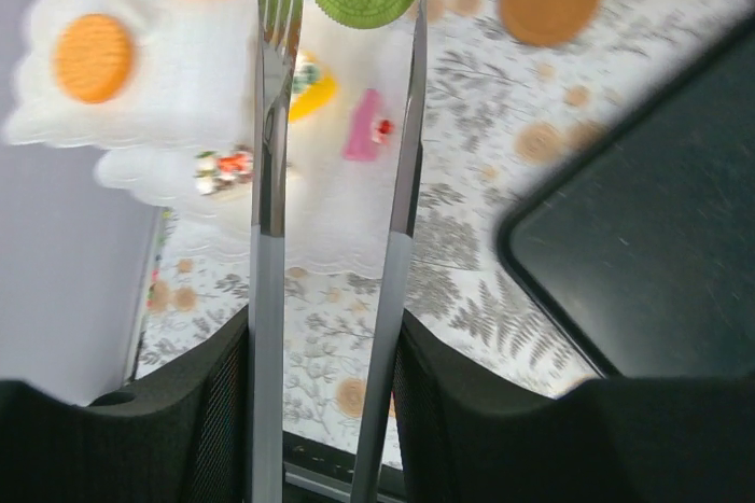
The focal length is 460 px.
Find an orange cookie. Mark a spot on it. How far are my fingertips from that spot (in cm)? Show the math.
Where the fingertips would meet: at (328, 308), depth ≈ 14.9 cm
Orange cookie: at (95, 58), depth ≈ 24.7 cm
Ahead = object depth − fingertip depth = 24.7 − 14.9 = 9.8 cm
Right of the fingertips ≈ -12.7 cm
Down from the fingertips ≈ -12.1 cm
Distance = √(ahead² + right² + down²) = √(9.8² + (-12.7)² + (-12.1)²) = 20.1 cm
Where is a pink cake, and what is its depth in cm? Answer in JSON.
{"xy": [365, 127], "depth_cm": 45.2}
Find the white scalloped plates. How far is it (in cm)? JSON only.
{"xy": [190, 94], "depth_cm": 23.8}
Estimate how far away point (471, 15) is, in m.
0.46
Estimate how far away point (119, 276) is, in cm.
55.1
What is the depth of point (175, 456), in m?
0.07
